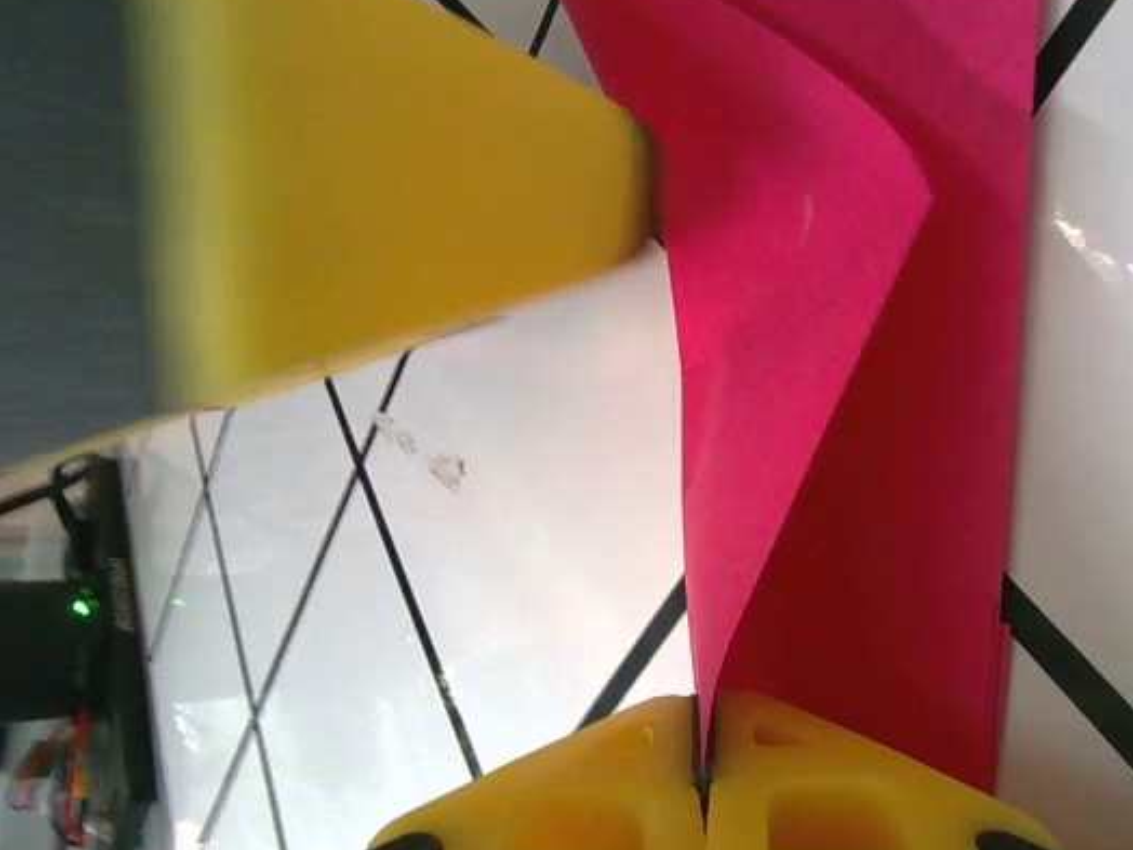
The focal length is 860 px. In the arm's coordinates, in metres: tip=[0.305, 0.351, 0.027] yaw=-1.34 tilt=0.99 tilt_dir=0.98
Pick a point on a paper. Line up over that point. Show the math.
Paper: at (861, 226)
Going straight down, the gripper lands at: (798, 728)
Offset right in the picture ≈ 0.021 m
Offset up in the picture ≈ 0.055 m
Picture right, in the arm's axes = (cos(yaw), sin(yaw)) = (cos(-1.34), sin(-1.34)) = (0.229, -0.973)
Picture up, in the arm's axes = (-sin(yaw), cos(yaw)) = (0.973, 0.229)
Move = offset right * picture right + offset up * picture up = 0.021 * (0.229, -0.973) + 0.055 * (0.973, 0.229) = (0.058, -0.008) m
Goal = tip + move = (0.305, 0.351) + (0.058, -0.008) = (0.363, 0.343) m
Length of the move = sqrt(0.058^2 + (-0.008)^2) = 0.059 m
Lined up to begin with (within 0.02 m)? 0.059 >= 0.02, so no
